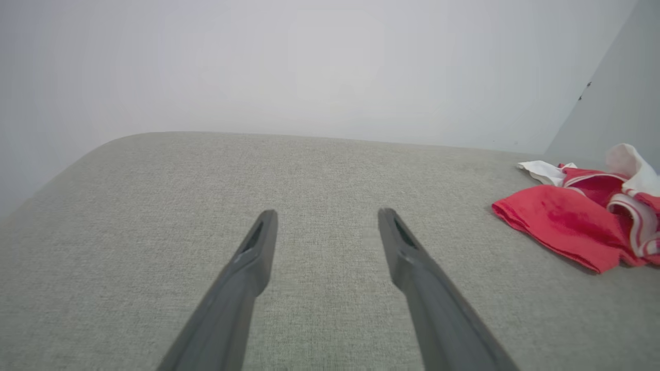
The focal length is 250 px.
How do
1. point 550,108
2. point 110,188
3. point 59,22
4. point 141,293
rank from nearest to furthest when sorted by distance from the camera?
point 141,293, point 110,188, point 59,22, point 550,108

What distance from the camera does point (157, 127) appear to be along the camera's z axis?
534 mm

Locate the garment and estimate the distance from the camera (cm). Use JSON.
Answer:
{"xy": [577, 216], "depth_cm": 26.4}

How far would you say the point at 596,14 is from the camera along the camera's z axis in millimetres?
441

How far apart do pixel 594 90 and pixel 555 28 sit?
0.628ft

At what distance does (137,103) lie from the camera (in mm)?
506

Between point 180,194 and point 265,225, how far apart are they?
0.241 metres

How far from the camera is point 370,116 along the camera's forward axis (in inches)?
21.15

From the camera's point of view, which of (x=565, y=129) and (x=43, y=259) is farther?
(x=565, y=129)

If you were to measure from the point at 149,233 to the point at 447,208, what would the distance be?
311 millimetres

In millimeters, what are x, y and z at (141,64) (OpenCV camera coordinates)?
(-351, -218, 467)

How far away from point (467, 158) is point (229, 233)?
37.0 centimetres

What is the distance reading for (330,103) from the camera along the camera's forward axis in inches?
20.44

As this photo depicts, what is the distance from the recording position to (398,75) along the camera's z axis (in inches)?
19.51

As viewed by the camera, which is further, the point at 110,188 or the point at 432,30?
the point at 432,30

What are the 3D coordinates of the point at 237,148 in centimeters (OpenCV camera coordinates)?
(-13.7, -4.7, 38.8)

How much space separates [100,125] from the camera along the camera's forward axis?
53.0 centimetres

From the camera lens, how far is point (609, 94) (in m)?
0.527
